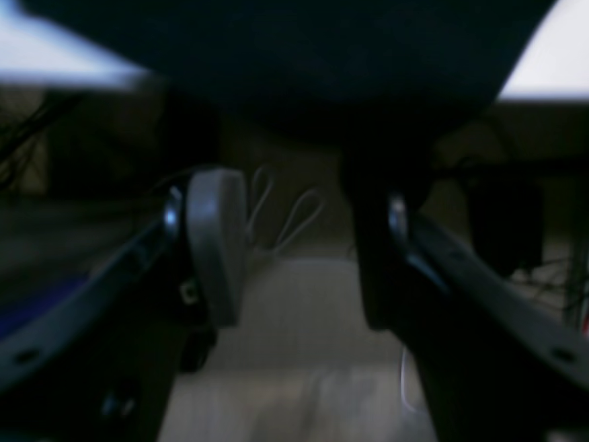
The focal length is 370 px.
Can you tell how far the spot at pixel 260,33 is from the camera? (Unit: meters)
0.147 meters, roughly.
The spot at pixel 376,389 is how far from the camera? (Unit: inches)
I'd say 37.1 inches.
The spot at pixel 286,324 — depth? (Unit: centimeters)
Its depth is about 91.2 centimeters.
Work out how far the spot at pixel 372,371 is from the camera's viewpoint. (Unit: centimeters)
Around 93.8 centimeters.
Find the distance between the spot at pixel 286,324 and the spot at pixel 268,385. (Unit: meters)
Just about 0.164 meters.
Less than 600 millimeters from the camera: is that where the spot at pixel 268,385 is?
No
